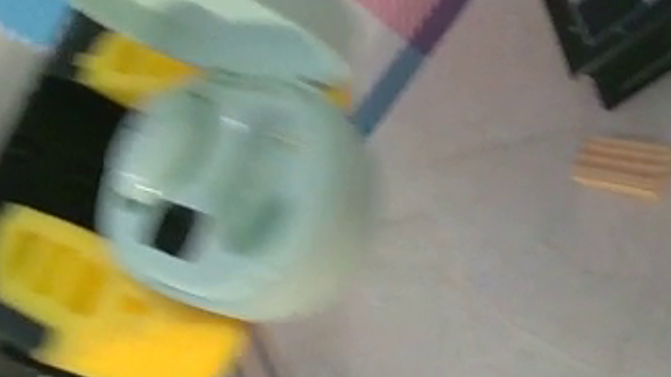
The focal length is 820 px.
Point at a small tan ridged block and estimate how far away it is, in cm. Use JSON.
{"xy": [632, 168], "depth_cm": 47.7}
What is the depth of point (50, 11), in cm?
61.8
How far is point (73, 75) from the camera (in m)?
0.186
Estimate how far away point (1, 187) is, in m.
0.193
